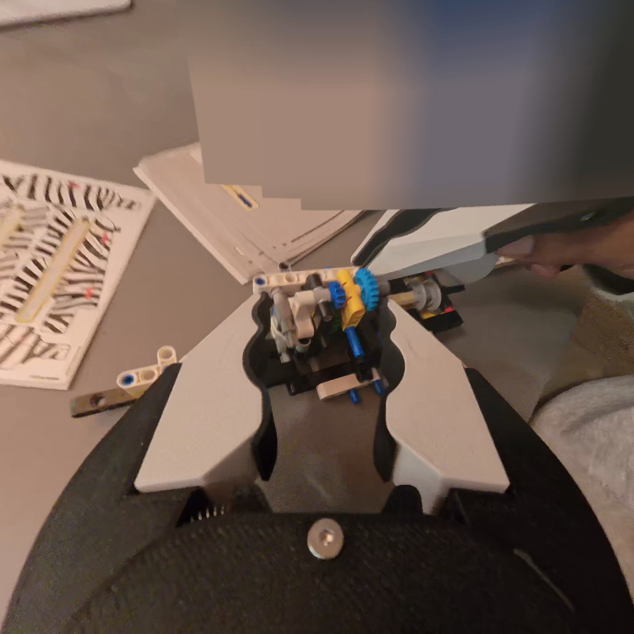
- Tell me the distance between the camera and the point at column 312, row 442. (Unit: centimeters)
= 16.3
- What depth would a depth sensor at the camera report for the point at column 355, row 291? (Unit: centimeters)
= 14.8
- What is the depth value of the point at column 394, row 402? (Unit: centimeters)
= 7.9
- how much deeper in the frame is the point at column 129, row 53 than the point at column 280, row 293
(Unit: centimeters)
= 15.7
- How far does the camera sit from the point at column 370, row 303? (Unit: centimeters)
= 14.6
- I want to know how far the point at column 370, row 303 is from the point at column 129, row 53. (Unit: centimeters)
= 34.8
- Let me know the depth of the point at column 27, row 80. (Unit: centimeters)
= 26.0
